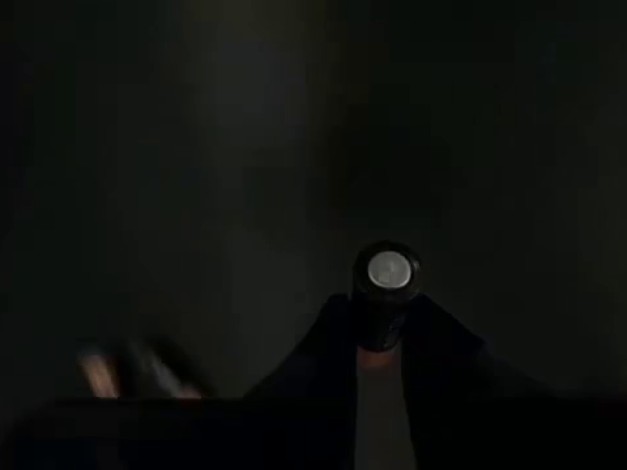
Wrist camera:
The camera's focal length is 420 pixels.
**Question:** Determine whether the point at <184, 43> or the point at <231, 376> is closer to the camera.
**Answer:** the point at <184, 43>

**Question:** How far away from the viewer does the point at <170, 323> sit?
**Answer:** 22.8 cm

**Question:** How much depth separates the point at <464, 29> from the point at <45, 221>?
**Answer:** 3.2 cm

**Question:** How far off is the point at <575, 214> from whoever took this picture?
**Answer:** 20.3 cm

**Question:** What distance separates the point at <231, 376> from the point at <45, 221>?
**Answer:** 12.6 cm

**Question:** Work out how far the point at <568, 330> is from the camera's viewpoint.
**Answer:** 21.6 cm

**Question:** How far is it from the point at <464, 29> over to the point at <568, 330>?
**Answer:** 16.1 cm

